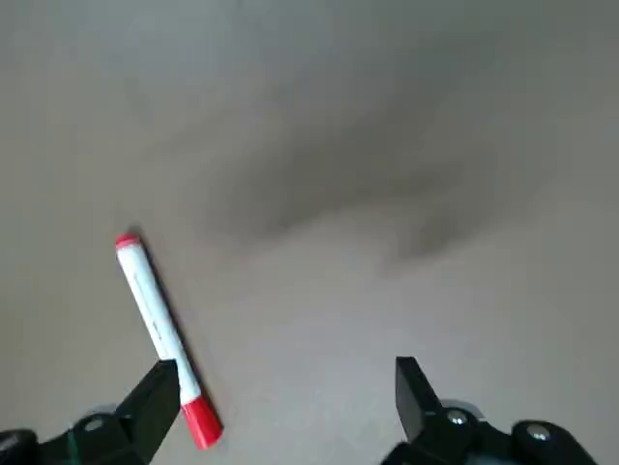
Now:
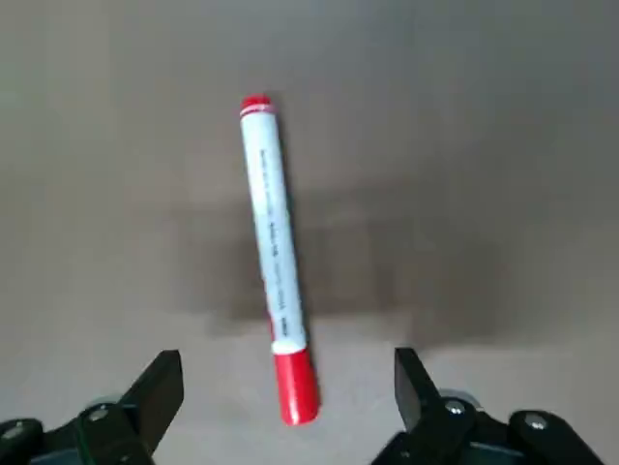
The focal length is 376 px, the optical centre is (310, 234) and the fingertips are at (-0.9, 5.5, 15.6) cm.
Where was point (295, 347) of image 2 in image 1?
[192, 395]
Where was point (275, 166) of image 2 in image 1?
[148, 279]
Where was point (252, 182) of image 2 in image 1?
[135, 296]
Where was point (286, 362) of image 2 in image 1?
[189, 407]
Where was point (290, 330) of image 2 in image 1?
[184, 382]
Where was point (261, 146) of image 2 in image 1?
[134, 270]
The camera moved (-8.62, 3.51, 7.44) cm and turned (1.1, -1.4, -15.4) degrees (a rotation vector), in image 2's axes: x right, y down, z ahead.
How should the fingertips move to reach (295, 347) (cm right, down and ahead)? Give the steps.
Match in image 1: (192, 395)
Lens distortion: small
With the camera's turn undone = (192, 395) rotated by (-1.1, 1.4, 15.4) degrees = (162, 366)
Shift in x = 162 - 295 = -133 px
Pixels from centre = 162 - 310 = -148 px
Depth = (focal length * move right - pixels from centre * move ahead) / shift = (376 * (-8.62) - (-148) * 7.44) / (-133) = (-3241.12 - (-1101.12)) / (-133) = -2140 / (-133) = 16.1 cm
Right of the camera = (x - centre x) * depth / focal length = (295 - 310) * 16.1 / 376 = -0.6 cm
Down from the camera = (y - centre y) * depth / focal length = (347 - 234) * 16.1 / 376 = 4.8 cm
Offset = (right, down, depth) - fingertips = (-0.6, 4.8, 16.1) - (-0.9, 5.5, 15.6) = (0.3, -0.7, 0.5) cm
Between the fingers? maybe
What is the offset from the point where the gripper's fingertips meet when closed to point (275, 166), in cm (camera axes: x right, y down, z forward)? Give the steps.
Match in image 1: (148, 279)
Lens distortion: small
With the camera's turn undone = (148, 279) rotated by (-1.1, 1.4, 15.4) degrees = (151, 243)
Shift in x = 151 - 275 = -124 px
Pixels from centre = 151 - 310 = -159 px
Depth = (focal length * move right - pixels from centre * move ahead) / shift = (376 * (-8.62) - (-159) * 7.44) / (-124) = (-3241.12 - (-1182.96)) / (-124) = -2058.16 / (-124) = 16.6 cm
Right of the camera = (x - centre x) * depth / focal length = (275 - 310) * 16.6 / 376 = -1.5 cm
Down from the camera = (y - centre y) * depth / focal length = (166 - 234) * 16.6 / 376 = -3.0 cm
Offset = (right, down, depth) - fingertips = (-1.5, -3.0, 16.6) - (-0.9, 5.5, 15.6) = (-0.6, -8.5, 1.0) cm
Between the fingers? no
